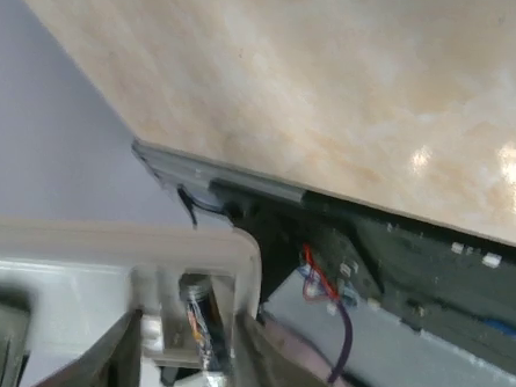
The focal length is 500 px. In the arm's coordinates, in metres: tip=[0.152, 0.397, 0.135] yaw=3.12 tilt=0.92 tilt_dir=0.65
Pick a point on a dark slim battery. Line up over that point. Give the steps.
Dark slim battery: at (201, 316)
Spot straight below the gripper: (187, 319)
Error right in the image ≈ 0.003 m
Error up in the image ≈ 0.009 m
Image right, in the arm's axes = (cos(yaw), sin(yaw)) = (cos(3.12), sin(3.12)) = (-1.000, 0.022)
Image up, in the arm's axes = (-sin(yaw), cos(yaw)) = (-0.022, -1.000)
Move = error right · image right + error up · image up = 0.003 · (-1.000, 0.022) + 0.009 · (-0.022, -1.000) = (-0.003, -0.009) m
Goal = tip + move = (0.152, 0.397) + (-0.003, -0.009) = (0.149, 0.388) m
Length of the move = √((-0.003)² + (-0.009)²) = 0.009 m
Lined up already (within 0.02 m)? 0.009 < 0.02, so yes
